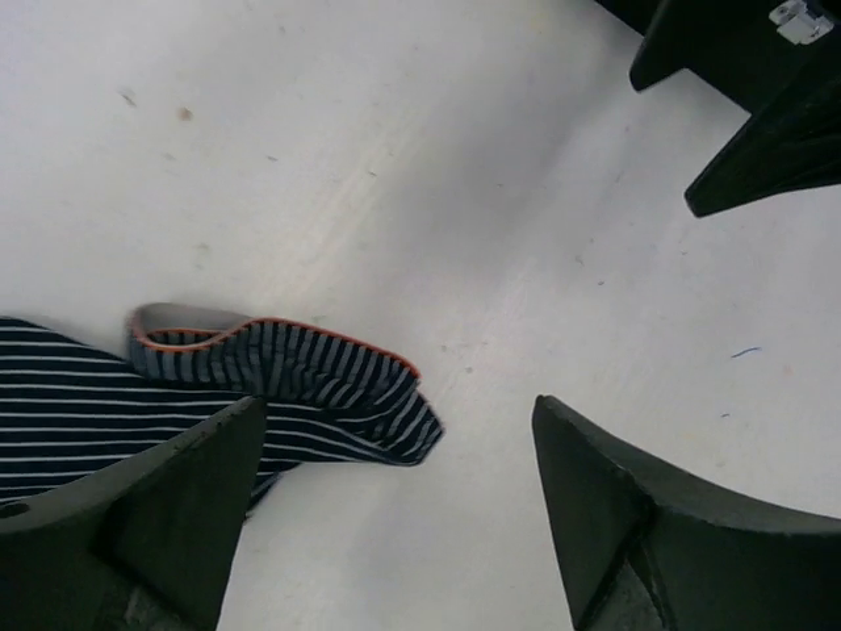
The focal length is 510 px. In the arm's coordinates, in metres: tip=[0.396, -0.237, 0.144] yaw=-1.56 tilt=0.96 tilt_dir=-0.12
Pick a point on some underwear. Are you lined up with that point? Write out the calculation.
Underwear: at (83, 408)
Going straight down, the gripper lands at: (367, 391)
Error right in the picture ~ -0.130 m
Error up in the picture ~ -0.008 m
Picture right, in the arm's axes = (cos(yaw), sin(yaw)) = (cos(-1.56), sin(-1.56)) = (0.011, -1.000)
Picture up, in the arm's axes = (-sin(yaw), cos(yaw)) = (1.000, 0.011)
Move = error right * picture right + error up * picture up = -0.130 * (0.011, -1.000) + (-0.008) * (1.000, 0.011) = (-0.009, 0.130) m
New position = tip + move = (0.396, -0.237) + (-0.009, 0.130) = (0.387, -0.107) m
Distance to move = sqrt((-0.009)**2 + 0.130**2) = 0.130 m
Lined up (within 0.02 m)? 0.130 >= 0.02, so no
